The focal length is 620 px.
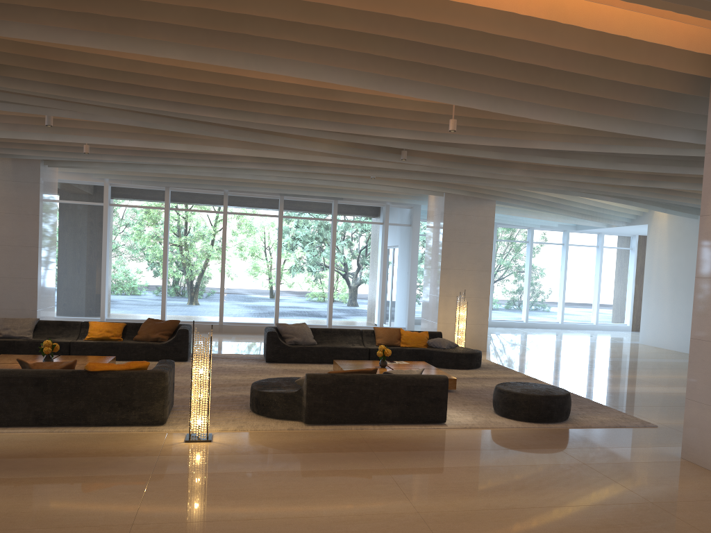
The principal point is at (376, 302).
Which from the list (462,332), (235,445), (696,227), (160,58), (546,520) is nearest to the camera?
(546,520)

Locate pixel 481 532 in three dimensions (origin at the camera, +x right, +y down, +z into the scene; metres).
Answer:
(0.73, 1.61, 4.29)

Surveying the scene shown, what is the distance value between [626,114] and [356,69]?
10.4 ft

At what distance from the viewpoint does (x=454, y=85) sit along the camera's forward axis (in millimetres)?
5957

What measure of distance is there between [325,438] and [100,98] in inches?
178

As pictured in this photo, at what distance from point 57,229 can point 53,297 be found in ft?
7.15

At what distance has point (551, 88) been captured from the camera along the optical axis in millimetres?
6406

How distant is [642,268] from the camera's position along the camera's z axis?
73.5ft

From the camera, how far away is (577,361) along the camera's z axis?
44.3 ft

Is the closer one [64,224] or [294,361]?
[294,361]

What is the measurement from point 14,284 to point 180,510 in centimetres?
973

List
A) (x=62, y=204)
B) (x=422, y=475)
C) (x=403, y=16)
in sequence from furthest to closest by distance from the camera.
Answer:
(x=62, y=204) → (x=422, y=475) → (x=403, y=16)

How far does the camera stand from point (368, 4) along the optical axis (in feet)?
16.0

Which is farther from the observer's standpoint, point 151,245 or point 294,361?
point 151,245

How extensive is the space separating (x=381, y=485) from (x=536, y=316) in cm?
1763

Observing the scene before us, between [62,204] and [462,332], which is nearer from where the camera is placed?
[462,332]

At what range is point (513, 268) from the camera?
846 inches

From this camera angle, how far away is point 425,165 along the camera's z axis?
995 centimetres

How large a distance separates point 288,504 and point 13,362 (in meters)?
5.96

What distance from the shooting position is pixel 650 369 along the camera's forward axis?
504 inches

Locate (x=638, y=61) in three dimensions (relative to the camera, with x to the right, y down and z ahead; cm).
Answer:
(244, -225, 575)

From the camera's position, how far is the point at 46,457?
5.39m

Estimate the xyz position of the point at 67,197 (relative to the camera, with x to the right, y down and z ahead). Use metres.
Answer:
(-7.34, -2.48, 14.62)
